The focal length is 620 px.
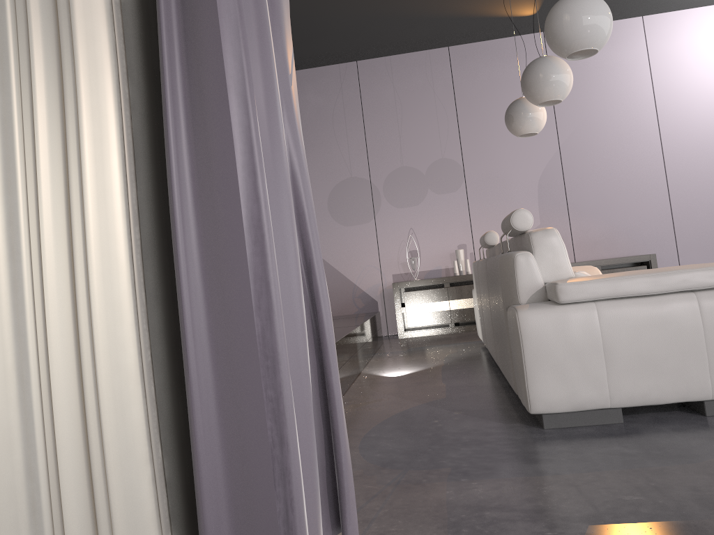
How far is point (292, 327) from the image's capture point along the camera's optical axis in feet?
3.34

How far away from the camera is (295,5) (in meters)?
5.25

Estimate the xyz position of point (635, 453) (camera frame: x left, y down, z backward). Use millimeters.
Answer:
(-854, 666, -1894)

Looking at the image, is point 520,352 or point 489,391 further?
point 489,391

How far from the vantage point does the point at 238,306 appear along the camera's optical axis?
86 cm

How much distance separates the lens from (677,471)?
171 cm

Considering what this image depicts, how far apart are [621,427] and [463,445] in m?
0.57

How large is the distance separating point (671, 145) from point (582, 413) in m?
4.93

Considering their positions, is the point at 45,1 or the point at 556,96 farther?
the point at 556,96

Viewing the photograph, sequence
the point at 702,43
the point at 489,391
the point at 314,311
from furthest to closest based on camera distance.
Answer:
the point at 702,43 > the point at 489,391 > the point at 314,311

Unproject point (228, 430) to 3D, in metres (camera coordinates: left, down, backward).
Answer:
(0.18, 0.27, -0.86)

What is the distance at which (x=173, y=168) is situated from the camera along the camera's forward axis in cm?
86

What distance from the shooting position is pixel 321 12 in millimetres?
5452

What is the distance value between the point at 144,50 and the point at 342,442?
911 millimetres

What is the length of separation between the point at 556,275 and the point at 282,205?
1.77 m

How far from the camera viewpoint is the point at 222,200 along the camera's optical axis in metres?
0.87

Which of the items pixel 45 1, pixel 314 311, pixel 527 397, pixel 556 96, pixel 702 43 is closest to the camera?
pixel 45 1

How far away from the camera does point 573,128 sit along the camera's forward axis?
6415mm

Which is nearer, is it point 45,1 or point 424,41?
point 45,1

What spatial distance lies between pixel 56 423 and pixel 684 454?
179 cm

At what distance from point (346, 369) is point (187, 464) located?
8.69ft

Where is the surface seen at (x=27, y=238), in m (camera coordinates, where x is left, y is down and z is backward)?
(0.35, 0.00, -0.65)

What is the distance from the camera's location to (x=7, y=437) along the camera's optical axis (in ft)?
2.03
